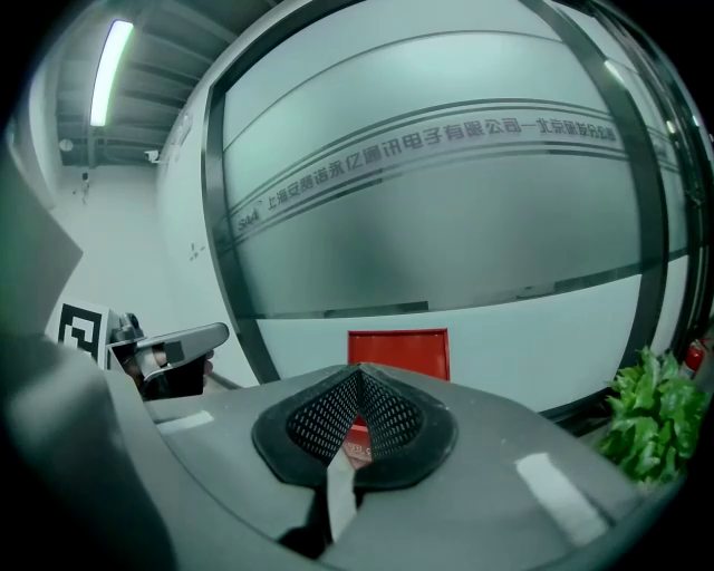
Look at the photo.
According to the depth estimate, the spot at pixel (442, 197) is 426 mm from the camera.
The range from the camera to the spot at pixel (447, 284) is 476 mm.
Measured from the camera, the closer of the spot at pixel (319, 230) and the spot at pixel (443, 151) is the spot at pixel (443, 151).
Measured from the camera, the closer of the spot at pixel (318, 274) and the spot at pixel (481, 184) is the spot at pixel (481, 184).
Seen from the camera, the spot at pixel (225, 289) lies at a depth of 765 mm.
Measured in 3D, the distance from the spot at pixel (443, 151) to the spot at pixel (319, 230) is 480 mm.
